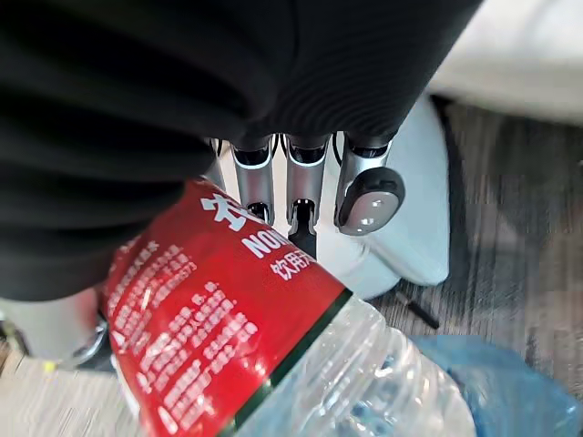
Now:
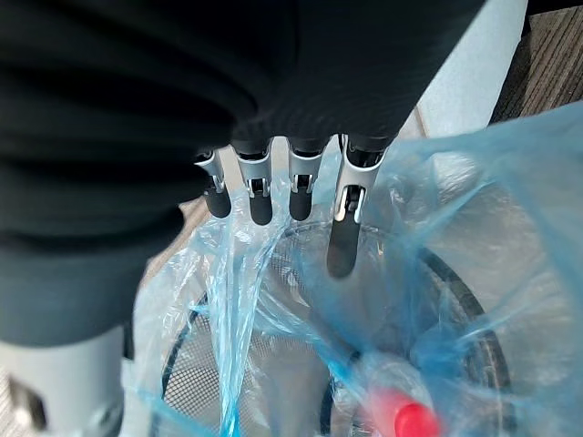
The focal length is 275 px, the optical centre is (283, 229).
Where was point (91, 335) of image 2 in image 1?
on the gripper
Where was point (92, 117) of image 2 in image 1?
on the gripper
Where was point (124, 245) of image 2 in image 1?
on the gripper
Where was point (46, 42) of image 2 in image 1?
on the gripper
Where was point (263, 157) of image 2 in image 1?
on the gripper
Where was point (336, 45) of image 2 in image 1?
on the gripper
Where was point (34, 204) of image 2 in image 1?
on the gripper
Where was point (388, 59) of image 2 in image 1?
on the gripper
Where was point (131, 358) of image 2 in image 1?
on the gripper
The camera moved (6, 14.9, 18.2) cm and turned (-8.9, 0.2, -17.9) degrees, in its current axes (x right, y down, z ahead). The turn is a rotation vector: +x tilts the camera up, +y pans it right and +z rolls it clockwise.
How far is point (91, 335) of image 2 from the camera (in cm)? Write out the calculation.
In image 1: it moves with the camera, so can't triangulate
Depth ≈ 7.3 cm
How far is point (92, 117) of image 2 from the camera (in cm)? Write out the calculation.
In image 1: it moves with the camera, so can't triangulate
Depth ≈ 4.9 cm
